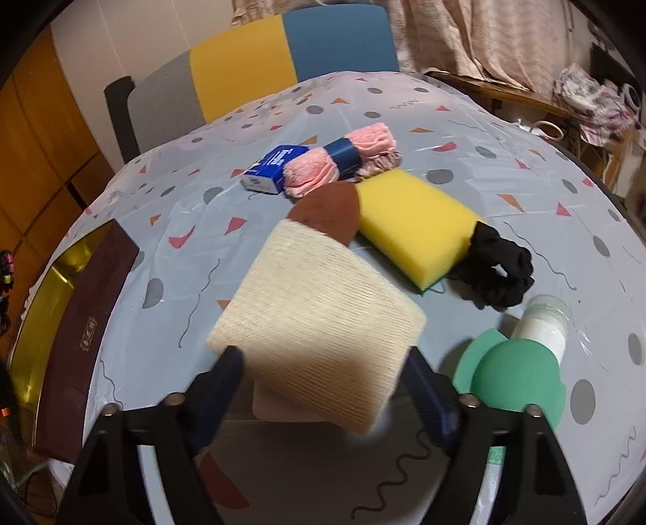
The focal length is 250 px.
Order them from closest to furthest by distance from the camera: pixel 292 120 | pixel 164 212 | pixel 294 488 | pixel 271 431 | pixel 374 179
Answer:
pixel 294 488 → pixel 271 431 → pixel 374 179 → pixel 164 212 → pixel 292 120

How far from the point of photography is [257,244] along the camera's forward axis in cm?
21.2

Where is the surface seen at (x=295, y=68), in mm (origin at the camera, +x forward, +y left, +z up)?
(622, 88, 741)

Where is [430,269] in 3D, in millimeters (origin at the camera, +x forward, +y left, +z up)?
(138, -65, 7)

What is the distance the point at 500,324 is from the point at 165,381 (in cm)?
23.0

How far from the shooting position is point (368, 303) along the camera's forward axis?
110 mm

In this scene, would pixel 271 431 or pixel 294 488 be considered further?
pixel 271 431

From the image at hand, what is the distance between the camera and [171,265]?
211 mm

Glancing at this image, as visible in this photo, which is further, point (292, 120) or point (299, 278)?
point (292, 120)

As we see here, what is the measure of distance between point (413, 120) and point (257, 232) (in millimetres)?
305

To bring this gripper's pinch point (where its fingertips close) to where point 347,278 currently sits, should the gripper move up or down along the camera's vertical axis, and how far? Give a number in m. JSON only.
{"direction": "up", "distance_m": 0.038}

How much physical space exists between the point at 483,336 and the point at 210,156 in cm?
54.9

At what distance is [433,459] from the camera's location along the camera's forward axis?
91mm

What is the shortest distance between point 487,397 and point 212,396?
113 millimetres

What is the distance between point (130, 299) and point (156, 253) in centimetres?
5.7

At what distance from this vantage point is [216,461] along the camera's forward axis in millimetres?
105

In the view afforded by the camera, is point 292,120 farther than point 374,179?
Yes

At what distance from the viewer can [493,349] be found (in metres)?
0.097

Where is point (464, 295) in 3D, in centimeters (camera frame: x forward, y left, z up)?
(14.6, -9.6, -0.9)

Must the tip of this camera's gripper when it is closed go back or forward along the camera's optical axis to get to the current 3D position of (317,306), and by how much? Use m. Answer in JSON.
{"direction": "back", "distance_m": 0.018}

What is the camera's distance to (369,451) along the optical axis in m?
0.101

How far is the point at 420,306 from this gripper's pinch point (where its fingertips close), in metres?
0.068

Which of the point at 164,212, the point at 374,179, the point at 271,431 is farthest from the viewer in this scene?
the point at 164,212

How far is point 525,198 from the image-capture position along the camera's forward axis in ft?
0.610

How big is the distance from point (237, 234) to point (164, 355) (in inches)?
5.10

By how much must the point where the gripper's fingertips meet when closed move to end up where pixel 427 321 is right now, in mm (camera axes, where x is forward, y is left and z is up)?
(12, -64, 12)

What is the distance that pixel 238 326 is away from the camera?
113 mm
